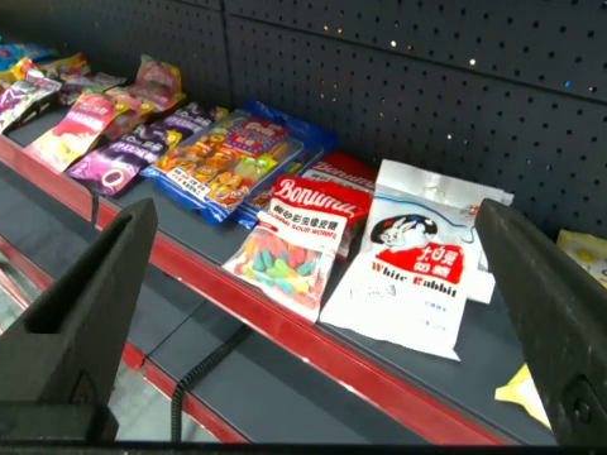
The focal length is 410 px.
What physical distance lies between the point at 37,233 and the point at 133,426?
0.568 metres

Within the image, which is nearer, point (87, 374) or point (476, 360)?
point (87, 374)

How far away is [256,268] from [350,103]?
0.284 meters

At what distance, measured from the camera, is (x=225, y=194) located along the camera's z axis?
53.5cm

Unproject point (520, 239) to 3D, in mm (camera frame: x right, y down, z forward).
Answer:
(55, 3, 108)

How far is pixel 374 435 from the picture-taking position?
0.735m

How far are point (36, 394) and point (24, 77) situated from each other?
97.8 cm

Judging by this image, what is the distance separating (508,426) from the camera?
37.8 centimetres

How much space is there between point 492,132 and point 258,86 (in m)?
0.360

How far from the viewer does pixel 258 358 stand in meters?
0.826

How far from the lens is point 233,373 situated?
2.655ft

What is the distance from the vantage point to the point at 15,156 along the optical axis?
2.198 ft

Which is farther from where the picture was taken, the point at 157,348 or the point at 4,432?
the point at 157,348

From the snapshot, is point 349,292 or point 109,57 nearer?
point 349,292

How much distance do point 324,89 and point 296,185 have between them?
17.5 cm

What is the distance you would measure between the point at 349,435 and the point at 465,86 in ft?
1.944

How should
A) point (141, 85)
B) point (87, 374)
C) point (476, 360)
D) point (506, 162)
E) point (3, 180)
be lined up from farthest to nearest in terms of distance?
1. point (3, 180)
2. point (141, 85)
3. point (506, 162)
4. point (476, 360)
5. point (87, 374)

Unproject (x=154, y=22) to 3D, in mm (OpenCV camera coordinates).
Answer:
(-261, -363, 722)

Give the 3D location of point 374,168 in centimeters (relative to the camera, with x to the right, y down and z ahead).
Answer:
(10.6, -8.7, 62.5)

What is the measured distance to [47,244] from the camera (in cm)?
104.0

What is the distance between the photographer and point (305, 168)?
1.979 feet

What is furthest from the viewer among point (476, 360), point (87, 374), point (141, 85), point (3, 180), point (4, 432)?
point (3, 180)

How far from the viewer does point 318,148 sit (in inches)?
24.57
